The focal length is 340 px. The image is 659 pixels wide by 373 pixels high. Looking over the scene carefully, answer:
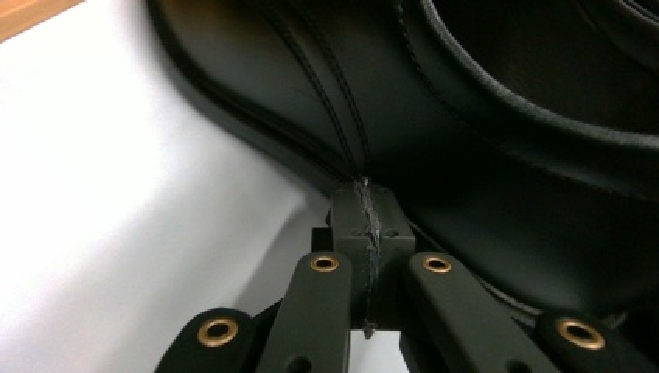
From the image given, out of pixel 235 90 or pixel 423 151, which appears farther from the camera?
pixel 235 90

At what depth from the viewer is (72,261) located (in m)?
0.112

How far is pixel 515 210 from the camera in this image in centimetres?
9.6

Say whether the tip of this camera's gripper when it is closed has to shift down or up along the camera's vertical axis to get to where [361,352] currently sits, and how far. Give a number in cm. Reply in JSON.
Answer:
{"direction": "down", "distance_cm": 4.6}

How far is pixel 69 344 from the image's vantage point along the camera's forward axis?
3.97 inches

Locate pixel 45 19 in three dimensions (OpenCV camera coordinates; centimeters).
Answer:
(-13.5, -8.0, 16.0)

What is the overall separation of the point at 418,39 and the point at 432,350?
0.065 m

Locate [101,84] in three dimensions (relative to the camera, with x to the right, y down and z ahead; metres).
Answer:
(-0.102, -0.046, 0.150)

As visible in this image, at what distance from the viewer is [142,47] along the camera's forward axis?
0.167m

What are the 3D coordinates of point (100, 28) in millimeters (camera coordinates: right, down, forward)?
(-114, -79, 167)

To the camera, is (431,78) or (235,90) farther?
(235,90)

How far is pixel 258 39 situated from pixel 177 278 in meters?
0.084

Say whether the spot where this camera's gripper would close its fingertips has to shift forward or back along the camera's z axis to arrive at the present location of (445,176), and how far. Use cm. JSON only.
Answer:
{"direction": "back", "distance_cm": 2.3}

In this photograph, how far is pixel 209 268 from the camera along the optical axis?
4.76 inches

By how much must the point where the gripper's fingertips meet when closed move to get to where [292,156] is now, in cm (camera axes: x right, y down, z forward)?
(-2.4, -1.8, 1.8)

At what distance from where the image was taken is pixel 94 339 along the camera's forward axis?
10.3 centimetres

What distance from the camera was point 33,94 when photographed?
140mm

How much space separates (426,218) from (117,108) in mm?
137

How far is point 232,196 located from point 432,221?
0.261ft

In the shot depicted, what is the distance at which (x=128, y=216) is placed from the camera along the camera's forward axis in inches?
4.86

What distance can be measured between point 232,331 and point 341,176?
6.9 cm

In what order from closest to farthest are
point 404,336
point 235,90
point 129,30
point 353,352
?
point 404,336, point 353,352, point 235,90, point 129,30

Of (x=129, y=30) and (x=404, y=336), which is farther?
(x=129, y=30)

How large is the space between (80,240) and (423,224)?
0.116 m

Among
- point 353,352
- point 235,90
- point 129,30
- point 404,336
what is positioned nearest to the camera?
point 404,336

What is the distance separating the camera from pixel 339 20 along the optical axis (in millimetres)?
83

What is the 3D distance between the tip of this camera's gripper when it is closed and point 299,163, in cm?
3.6
